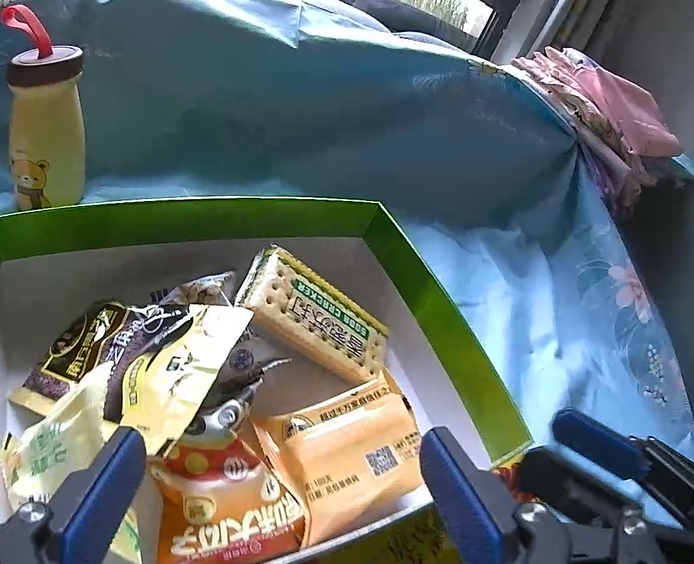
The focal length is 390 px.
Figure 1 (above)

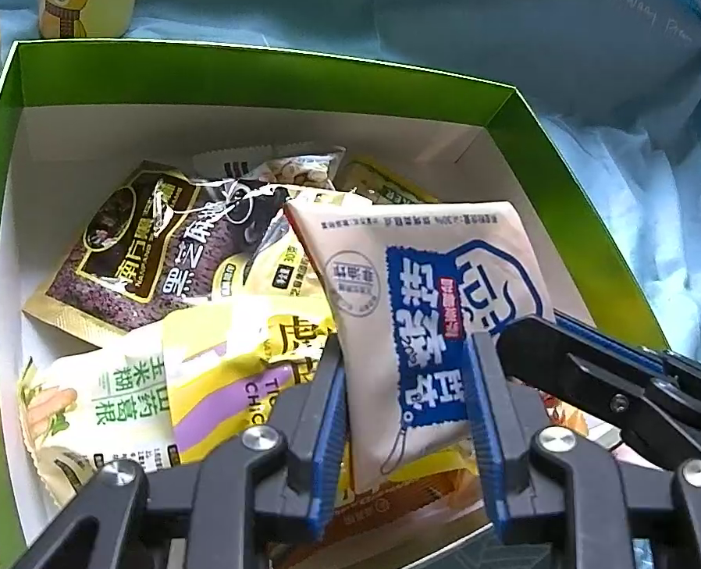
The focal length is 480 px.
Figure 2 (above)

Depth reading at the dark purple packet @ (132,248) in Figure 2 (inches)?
About 6.9 inches.
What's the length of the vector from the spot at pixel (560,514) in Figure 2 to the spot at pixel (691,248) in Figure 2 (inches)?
About 19.0 inches.
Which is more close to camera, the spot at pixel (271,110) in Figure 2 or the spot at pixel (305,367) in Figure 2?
The spot at pixel (305,367) in Figure 2.
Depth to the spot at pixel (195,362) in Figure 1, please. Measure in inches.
About 6.5 inches.
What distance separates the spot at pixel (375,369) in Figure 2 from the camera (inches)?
About 4.3 inches.
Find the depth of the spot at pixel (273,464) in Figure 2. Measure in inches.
About 3.1 inches.
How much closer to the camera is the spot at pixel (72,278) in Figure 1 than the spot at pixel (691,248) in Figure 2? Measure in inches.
8.2 inches.
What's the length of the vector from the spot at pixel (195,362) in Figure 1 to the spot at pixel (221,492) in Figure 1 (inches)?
About 2.3 inches.
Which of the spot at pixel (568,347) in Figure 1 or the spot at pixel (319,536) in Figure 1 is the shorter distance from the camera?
The spot at pixel (319,536) in Figure 1.
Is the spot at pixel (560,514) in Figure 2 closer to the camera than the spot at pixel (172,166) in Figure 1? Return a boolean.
True
